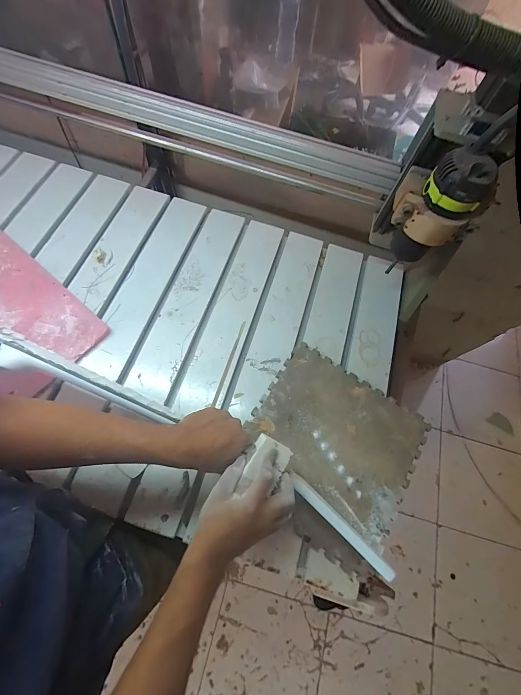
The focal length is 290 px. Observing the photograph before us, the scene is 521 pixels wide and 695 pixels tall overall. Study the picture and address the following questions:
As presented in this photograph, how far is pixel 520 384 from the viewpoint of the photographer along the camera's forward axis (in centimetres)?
144.0

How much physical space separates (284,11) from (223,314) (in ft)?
3.429

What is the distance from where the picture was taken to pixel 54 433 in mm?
318

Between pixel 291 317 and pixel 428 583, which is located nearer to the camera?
pixel 291 317

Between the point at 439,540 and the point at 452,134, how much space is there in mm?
1417

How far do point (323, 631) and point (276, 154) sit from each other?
4.928 ft

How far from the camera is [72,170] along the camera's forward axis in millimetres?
747

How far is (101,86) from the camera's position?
0.562 m

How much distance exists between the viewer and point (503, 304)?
1038 mm

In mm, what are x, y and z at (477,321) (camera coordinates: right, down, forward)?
(846, -99, 1138)

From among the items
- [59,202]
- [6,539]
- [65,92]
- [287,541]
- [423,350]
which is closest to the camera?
[6,539]

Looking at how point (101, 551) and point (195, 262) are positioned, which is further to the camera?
point (195, 262)

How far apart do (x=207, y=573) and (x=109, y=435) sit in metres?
0.196

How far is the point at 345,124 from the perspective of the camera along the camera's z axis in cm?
83.5

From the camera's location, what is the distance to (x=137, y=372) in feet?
1.890

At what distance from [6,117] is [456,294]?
155.1 cm

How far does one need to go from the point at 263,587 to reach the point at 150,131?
1459 mm

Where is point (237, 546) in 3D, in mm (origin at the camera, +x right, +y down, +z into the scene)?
(-30, 253, 371)

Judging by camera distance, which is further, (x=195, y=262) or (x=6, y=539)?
(x=195, y=262)

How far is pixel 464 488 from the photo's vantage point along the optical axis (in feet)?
4.184

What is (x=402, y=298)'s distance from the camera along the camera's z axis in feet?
2.153

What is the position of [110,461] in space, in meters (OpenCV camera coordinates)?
(-0.180, 0.136, 0.350)

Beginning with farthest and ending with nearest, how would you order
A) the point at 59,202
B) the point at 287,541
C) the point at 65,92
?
the point at 59,202 → the point at 65,92 → the point at 287,541
